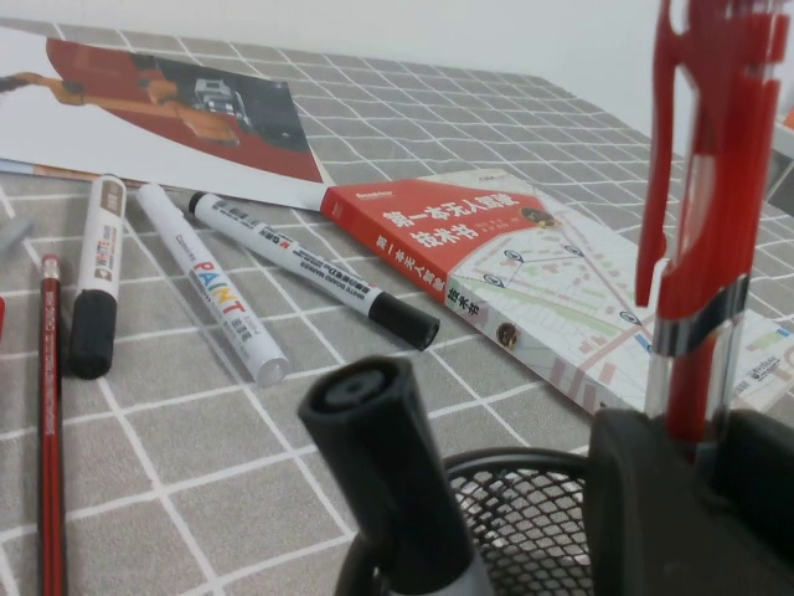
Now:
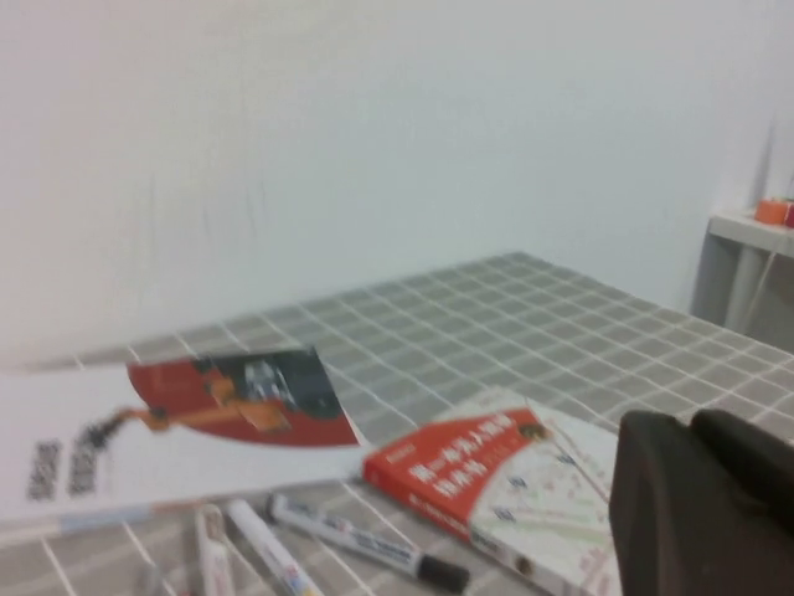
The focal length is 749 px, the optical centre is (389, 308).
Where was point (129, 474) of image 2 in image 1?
[16, 131]
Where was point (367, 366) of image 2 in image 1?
[347, 120]
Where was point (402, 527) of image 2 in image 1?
[361, 269]
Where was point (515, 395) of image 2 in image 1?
[522, 182]
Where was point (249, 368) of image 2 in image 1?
[202, 82]
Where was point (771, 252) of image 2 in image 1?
[791, 160]
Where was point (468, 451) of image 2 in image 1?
[458, 214]
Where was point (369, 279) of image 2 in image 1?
[365, 49]
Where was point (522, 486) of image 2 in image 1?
[519, 260]
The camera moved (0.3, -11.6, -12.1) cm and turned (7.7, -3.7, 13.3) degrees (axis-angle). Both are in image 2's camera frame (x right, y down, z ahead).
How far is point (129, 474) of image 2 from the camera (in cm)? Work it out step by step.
Same point in image 1: (16, 131)
Lens distortion: small
Corrected for the turn = (16, 131) rotated by (-7.7, 3.7, -13.3) degrees = (61, 318)
Parallax in y = 318 - 474 = -156 px
Pixels from centre = 318 - 308 = 10 px
Depth = (focal length · move down - pixels from centre · move ahead) / parallax = (749 · (-11.6) - 10 · (-12.1)) / (-156) = (-8688.4 - (-121)) / (-156) = -8567.4 / (-156) = 54.9 cm
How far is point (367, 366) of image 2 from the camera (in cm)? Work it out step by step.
Same point in image 1: (347, 120)
Lens distortion: small
Corrected for the turn = (347, 120) rotated by (-7.7, 3.7, -13.3) degrees = (366, 232)
Parallax in y = 232 - 366 = -134 px
Pixels from centre = 232 - 308 = -76 px
Depth = (focal length · move down - pixels from centre · move ahead) / parallax = (749 · (-11.6) - (-76) · (-12.1)) / (-134) = (-8688.4 - 919.6) / (-134) = -9608 / (-134) = 71.7 cm
